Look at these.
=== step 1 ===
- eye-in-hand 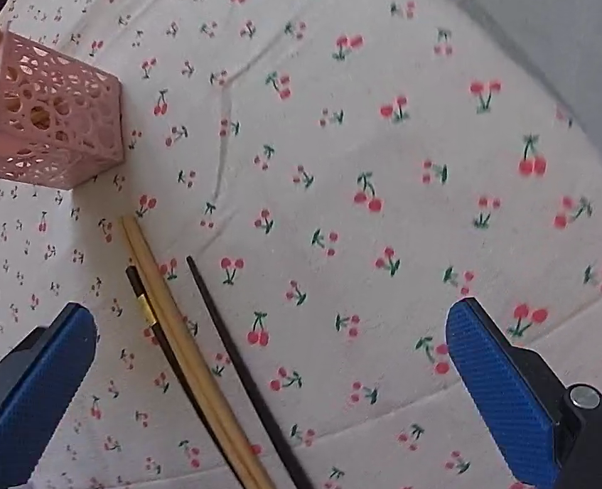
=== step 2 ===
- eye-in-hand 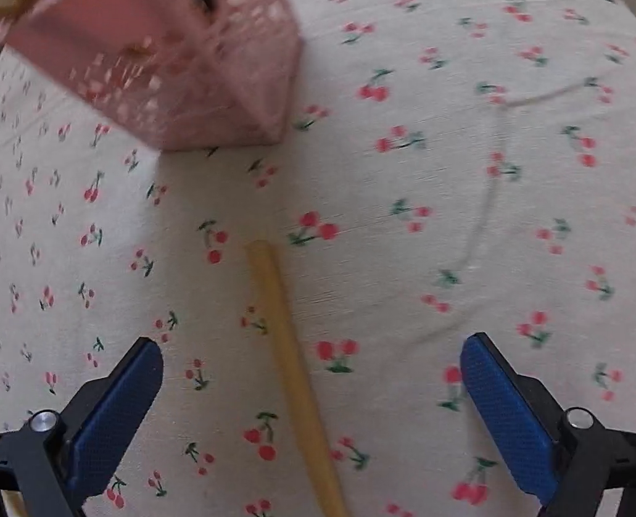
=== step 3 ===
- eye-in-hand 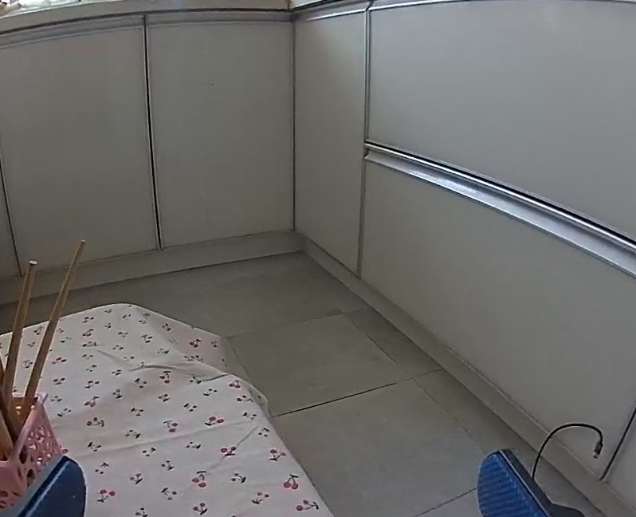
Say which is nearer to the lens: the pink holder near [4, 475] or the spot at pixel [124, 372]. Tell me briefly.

Going with the pink holder near [4, 475].

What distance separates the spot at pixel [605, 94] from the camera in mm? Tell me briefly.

The camera is 508 millimeters from the spot at pixel [605, 94].

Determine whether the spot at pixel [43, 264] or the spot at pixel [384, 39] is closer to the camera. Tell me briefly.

The spot at pixel [384, 39], I think.

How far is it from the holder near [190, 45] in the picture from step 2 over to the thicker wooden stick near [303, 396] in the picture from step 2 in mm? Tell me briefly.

Somewhere around 113 millimeters.

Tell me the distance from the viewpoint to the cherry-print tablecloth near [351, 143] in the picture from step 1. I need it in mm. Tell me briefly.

Looks like 202 millimeters.

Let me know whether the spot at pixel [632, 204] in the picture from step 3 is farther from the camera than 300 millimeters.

yes

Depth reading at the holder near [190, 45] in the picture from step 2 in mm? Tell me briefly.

Looks like 89 millimeters.

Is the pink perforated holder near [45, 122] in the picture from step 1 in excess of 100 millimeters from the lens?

yes

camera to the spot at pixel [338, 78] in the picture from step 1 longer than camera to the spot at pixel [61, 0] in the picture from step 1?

no

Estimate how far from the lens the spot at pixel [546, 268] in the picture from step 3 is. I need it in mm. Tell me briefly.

Close to 650 millimeters.

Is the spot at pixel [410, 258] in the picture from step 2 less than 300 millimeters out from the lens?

yes

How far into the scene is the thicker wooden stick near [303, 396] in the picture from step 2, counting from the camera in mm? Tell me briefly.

Estimated at 120 millimeters.

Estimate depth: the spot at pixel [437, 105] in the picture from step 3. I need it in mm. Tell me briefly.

That's 810 millimeters.

